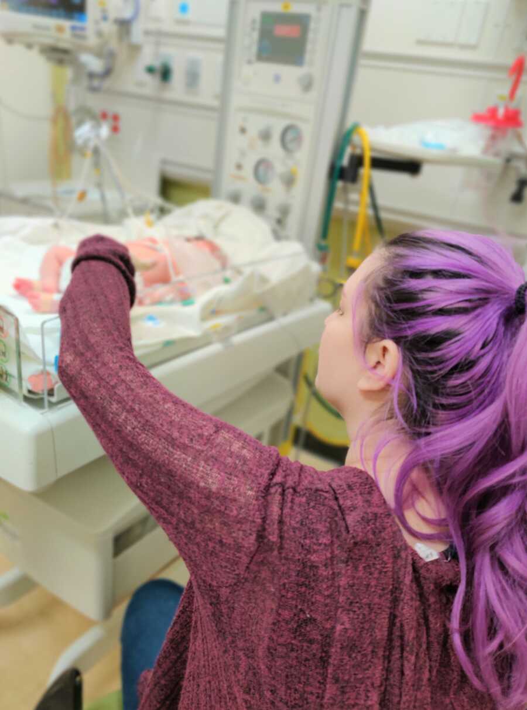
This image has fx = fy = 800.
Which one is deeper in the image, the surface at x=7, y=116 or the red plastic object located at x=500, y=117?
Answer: the surface at x=7, y=116
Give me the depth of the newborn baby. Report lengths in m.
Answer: 1.70 m
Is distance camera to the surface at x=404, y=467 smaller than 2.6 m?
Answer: yes
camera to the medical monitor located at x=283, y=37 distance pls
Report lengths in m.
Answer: 1.93 m
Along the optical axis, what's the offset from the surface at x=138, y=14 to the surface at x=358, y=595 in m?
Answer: -1.53 m
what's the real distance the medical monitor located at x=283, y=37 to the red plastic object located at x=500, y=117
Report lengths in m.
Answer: 0.57 m
